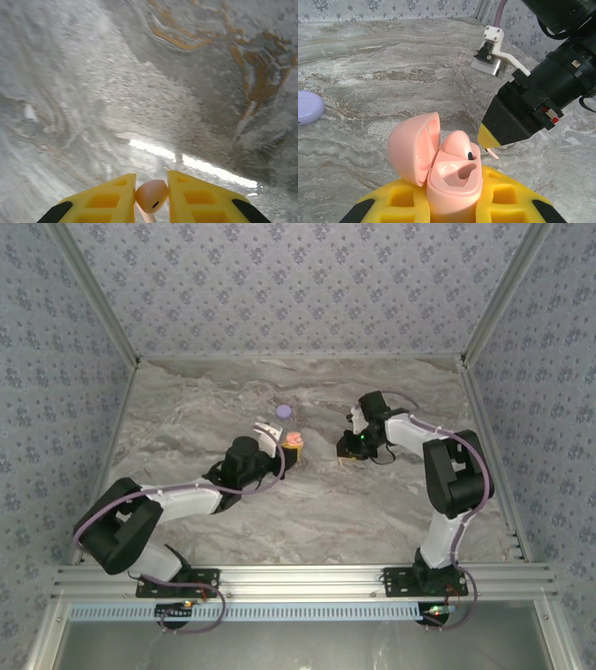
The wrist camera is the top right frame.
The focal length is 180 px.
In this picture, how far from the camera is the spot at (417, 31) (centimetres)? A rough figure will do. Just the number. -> 48
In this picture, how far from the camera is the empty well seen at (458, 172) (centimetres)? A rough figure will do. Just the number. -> 8
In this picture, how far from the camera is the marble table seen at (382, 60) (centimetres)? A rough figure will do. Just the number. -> 36
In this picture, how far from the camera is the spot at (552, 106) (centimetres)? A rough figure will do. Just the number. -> 18
